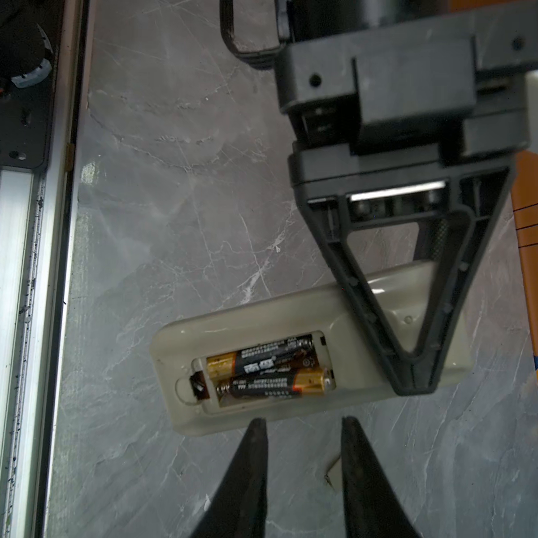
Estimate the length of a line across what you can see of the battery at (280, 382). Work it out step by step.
Real size ≈ 4.9 cm
Endpoints: (217, 386), (333, 380)
Size in pixels = √((333 - 217)² + (386 - 380)²) = 116 px
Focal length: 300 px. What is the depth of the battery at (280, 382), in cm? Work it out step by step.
Distance = focal length · real size / size in pixels = 300 · 4.9 / 116 = 12.7 cm
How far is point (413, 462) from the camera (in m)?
0.402
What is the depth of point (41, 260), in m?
0.264
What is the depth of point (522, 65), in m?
0.068
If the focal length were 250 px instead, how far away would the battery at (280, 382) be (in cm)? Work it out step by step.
Distance = focal length · real size / size in pixels = 250 · 4.9 / 116 = 10.6 cm
